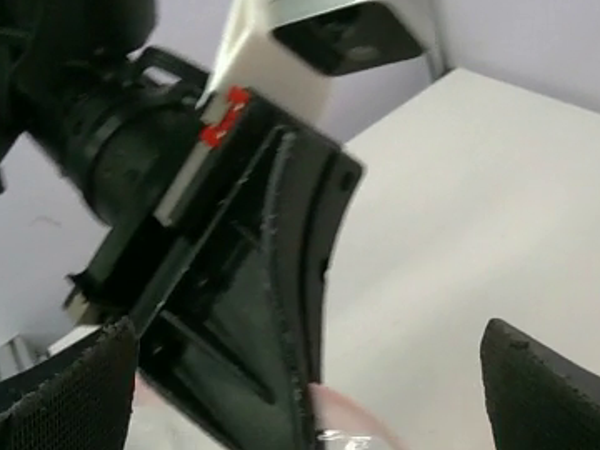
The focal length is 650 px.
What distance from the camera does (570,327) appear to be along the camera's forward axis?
1.951 feet

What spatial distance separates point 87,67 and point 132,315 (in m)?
0.096

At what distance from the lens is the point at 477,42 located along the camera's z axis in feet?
3.057

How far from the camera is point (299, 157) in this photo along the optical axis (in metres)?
0.228

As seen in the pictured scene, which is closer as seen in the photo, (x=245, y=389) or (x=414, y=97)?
(x=245, y=389)

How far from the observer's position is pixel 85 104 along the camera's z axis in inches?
9.89

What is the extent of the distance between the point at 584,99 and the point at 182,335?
725 mm

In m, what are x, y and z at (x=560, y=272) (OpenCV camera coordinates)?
(0.263, 0.048, 0.651)

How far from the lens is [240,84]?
0.228 metres

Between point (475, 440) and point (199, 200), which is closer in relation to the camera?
point (199, 200)

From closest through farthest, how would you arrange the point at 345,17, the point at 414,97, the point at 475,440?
the point at 345,17 < the point at 475,440 < the point at 414,97

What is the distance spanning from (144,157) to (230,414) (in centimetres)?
9.5

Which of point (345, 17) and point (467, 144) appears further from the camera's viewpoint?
point (467, 144)

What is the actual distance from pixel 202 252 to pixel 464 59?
842 millimetres

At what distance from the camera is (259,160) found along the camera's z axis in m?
0.222

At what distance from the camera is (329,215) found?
25.0 centimetres

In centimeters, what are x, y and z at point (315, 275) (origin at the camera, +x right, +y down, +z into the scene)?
(0.6, 1.9, 24.5)

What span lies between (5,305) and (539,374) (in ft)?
2.769

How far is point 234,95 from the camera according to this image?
21.9 centimetres

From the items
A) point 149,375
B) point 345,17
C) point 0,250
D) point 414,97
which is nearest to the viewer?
point 345,17

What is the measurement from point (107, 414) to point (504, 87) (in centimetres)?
91.9

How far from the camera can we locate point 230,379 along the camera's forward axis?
0.224 m

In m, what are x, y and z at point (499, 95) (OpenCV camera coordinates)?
(0.282, -0.181, 0.936)
